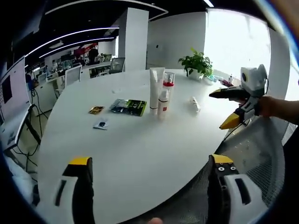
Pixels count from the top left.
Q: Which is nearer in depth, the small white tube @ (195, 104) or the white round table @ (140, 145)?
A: The white round table sits closer.
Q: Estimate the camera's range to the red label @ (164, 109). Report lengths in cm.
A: That's 34.4 cm.
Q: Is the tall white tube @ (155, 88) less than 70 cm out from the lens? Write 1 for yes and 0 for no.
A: 1
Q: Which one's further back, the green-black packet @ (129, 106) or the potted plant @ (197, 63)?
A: The potted plant is further away.
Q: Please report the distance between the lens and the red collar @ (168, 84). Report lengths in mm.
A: It's roughly 350 mm from the lens.
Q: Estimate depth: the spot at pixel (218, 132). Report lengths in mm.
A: It's roughly 320 mm from the lens.
